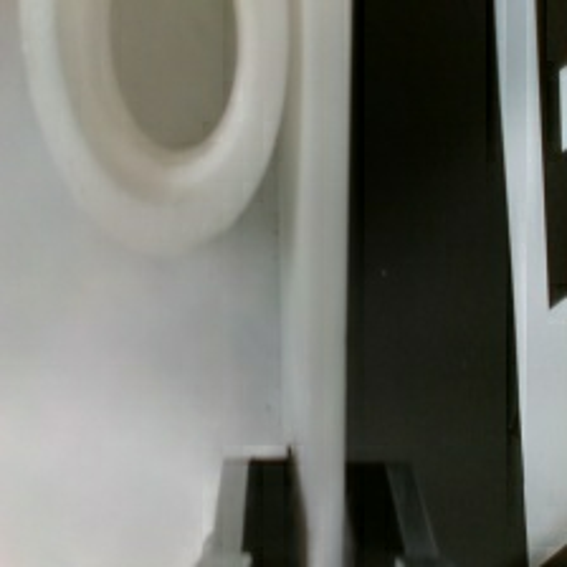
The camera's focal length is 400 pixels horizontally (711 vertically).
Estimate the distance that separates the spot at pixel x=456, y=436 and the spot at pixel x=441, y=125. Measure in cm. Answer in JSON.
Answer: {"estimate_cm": 5}
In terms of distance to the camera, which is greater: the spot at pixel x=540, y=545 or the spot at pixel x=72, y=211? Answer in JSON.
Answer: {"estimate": "spot at pixel x=540, y=545"}
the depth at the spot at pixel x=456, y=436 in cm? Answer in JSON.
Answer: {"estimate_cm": 11}
